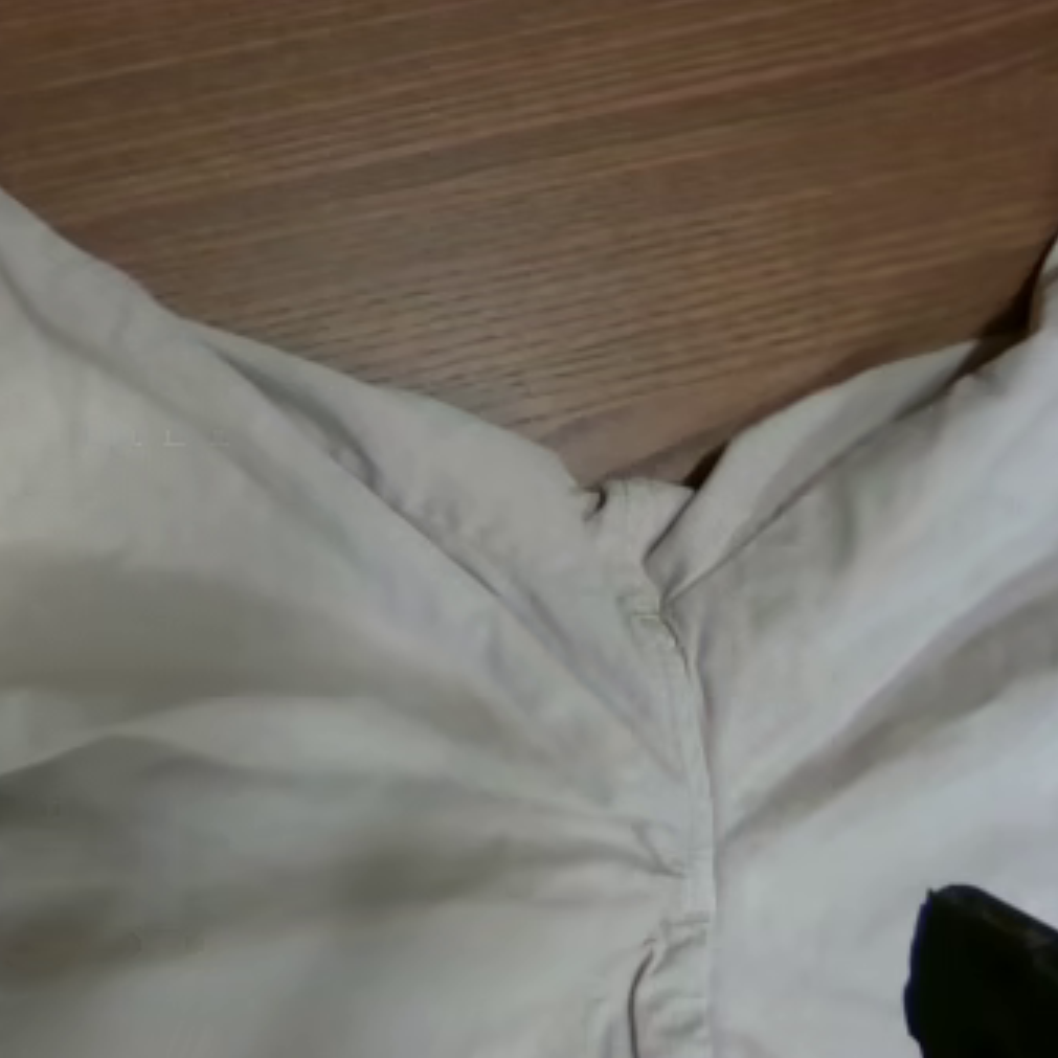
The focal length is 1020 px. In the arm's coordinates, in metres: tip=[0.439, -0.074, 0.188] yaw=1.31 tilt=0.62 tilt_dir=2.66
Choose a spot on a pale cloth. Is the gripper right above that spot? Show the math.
Pale cloth: pixel (434, 777)
Going straight down, the gripper lands at: (322, 780)
Gap right in the image ~ 0.032 m
Gap up in the image ~ 0.001 m
Image right, in the arm's axes = (cos(yaw), sin(yaw)) = (cos(1.31), sin(1.31)) = (0.258, 0.966)
Image up, in the arm's axes = (-sin(yaw), cos(yaw)) = (-0.966, 0.258)
Move = gap right * image right + gap up * image up = 0.032 * (0.258, 0.966) + 0.001 * (-0.966, 0.258) = (0.007, 0.031) m
New position = tip + move = (0.439, -0.074) + (0.007, 0.031) = (0.446, -0.043) m
Length of the move = sqrt(0.007**2 + 0.031**2) = 0.032 m
Lined up (within 0.02 m)? 0.032 >= 0.02, so no
